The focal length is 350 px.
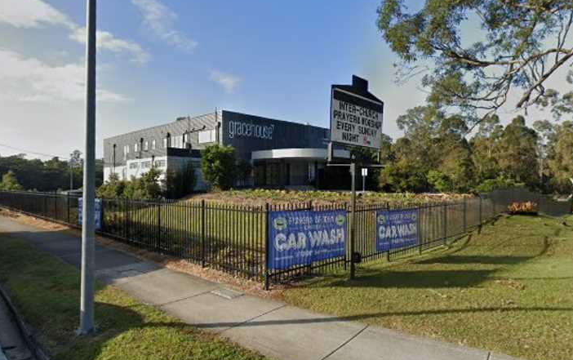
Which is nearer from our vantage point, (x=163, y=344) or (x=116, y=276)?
(x=163, y=344)

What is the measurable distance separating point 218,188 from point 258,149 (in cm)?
1346

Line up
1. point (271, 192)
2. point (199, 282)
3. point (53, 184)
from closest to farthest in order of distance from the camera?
point (199, 282) → point (271, 192) → point (53, 184)

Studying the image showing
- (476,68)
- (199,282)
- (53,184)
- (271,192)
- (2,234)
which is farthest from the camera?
(53,184)

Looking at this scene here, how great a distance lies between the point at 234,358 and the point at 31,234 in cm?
1326

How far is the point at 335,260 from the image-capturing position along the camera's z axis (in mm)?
7969

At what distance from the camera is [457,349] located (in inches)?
171

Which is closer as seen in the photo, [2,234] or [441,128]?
[441,128]

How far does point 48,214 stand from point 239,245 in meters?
13.7

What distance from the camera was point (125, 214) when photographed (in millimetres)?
11250

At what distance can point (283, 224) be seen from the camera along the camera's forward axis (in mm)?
6930

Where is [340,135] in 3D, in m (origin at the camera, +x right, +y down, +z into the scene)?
(1.15, -0.96, 7.57)

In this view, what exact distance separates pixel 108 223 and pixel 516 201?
24.1m

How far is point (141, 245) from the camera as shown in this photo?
1049 centimetres

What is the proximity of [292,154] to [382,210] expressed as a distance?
91.2 feet

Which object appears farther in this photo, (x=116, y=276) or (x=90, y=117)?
(x=116, y=276)

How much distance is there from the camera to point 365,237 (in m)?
8.96

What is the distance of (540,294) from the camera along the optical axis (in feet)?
21.9

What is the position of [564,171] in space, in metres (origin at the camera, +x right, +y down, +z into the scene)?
(44.77, -1.41, 58.43)

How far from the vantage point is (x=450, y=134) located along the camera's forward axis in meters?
10.4

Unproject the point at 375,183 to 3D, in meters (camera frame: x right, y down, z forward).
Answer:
(9.49, 0.37, 37.76)

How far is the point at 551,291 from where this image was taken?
22.5 ft

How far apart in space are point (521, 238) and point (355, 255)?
9.93 meters
